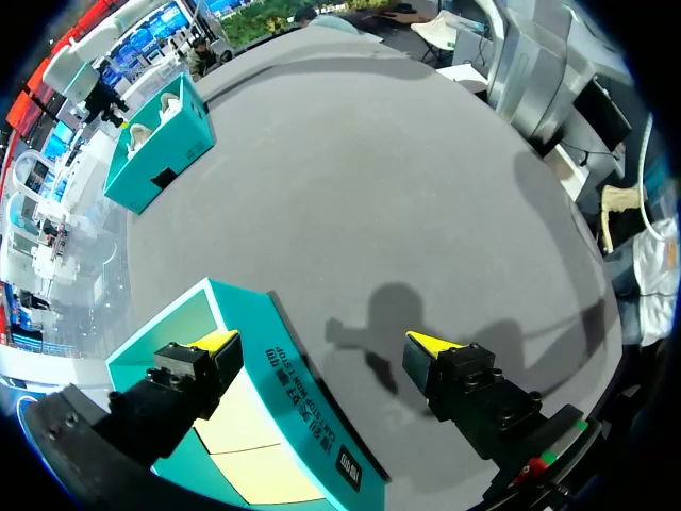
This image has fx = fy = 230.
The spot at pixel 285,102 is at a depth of 443 millimetres.
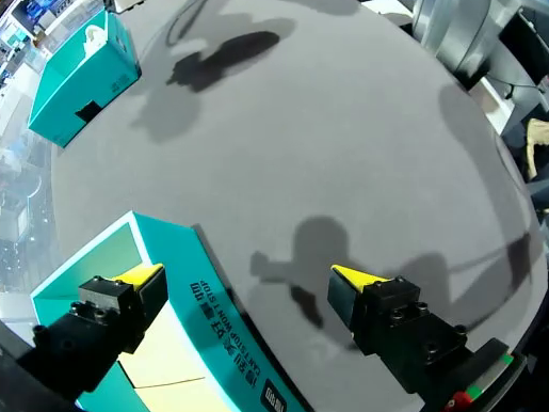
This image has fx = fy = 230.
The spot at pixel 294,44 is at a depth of 371 millimetres.
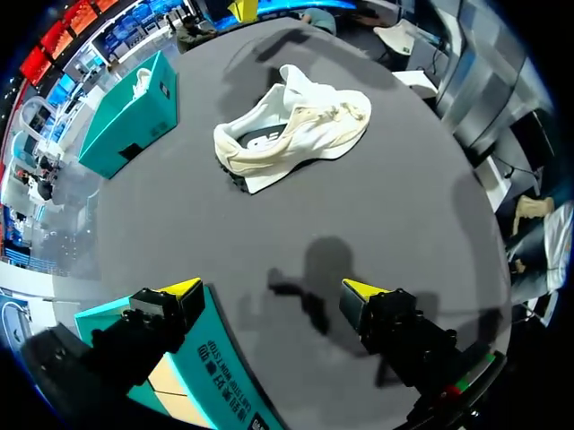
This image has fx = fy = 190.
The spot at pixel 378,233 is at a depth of 267 millimetres.
